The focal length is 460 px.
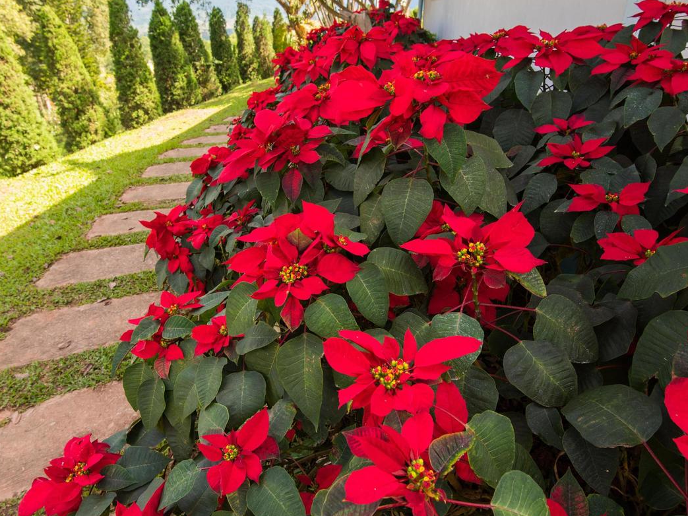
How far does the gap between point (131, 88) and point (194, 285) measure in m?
8.86

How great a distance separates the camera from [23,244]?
341cm

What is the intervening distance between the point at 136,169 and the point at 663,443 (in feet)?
17.1

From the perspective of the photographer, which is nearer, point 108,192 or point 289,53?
point 289,53

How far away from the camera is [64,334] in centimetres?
239

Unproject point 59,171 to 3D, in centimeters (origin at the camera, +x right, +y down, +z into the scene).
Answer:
(-325, -99, 522)

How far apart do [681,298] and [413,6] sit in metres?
14.8

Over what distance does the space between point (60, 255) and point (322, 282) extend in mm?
3269

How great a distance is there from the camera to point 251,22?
17.3 m

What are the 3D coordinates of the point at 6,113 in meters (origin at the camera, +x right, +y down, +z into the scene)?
(-4.45, -1.90, 6.01)

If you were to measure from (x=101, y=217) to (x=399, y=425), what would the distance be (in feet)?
12.8

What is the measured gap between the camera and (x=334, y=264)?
65 cm

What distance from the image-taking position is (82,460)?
74cm

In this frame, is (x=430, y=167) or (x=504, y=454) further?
(x=430, y=167)

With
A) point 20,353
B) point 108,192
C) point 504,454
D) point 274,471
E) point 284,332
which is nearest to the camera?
point 504,454

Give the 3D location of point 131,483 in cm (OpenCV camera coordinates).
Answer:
(-35, 37, 75)

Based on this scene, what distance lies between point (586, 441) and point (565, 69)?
0.93 metres

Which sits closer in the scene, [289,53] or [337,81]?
[337,81]

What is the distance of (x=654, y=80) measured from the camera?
98 cm

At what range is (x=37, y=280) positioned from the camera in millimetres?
2939

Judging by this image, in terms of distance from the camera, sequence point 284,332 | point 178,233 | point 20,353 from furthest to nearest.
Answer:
1. point 20,353
2. point 178,233
3. point 284,332

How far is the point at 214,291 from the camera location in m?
1.07

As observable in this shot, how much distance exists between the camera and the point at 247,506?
629 millimetres
